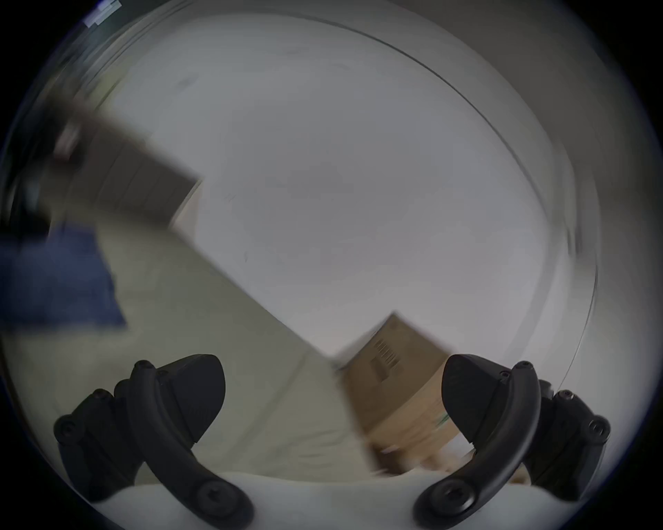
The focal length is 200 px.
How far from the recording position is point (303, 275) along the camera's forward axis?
1.12 m

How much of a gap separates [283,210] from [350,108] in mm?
897

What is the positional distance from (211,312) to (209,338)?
14.9 cm

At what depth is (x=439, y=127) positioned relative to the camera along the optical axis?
1160 millimetres

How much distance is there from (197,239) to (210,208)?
0.21 m

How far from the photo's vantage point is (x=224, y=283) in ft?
2.99

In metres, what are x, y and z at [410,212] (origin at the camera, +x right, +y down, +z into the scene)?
(0.508, -0.344, 1.168)

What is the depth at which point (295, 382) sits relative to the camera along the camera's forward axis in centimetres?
67.2

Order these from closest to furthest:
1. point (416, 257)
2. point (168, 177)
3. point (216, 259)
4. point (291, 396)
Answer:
1. point (291, 396)
2. point (168, 177)
3. point (216, 259)
4. point (416, 257)

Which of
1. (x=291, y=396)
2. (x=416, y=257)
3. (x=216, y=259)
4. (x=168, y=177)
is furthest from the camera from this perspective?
(x=416, y=257)

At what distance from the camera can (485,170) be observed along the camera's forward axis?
1.20 meters

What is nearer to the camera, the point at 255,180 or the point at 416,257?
the point at 255,180

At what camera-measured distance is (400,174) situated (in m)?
1.15

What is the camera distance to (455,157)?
3.862 ft

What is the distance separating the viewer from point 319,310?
114.1 centimetres

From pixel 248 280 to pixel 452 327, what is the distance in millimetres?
1444

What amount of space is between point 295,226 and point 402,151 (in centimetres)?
89.9

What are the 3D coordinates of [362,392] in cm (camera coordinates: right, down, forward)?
(15.1, 61.5, 81.3)

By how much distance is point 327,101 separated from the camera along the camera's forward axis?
1.09 m

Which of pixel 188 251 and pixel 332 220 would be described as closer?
pixel 188 251

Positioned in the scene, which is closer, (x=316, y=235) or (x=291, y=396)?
(x=291, y=396)

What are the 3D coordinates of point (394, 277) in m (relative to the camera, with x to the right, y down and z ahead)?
(0.395, 0.076, 1.178)

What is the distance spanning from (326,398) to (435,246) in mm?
1106
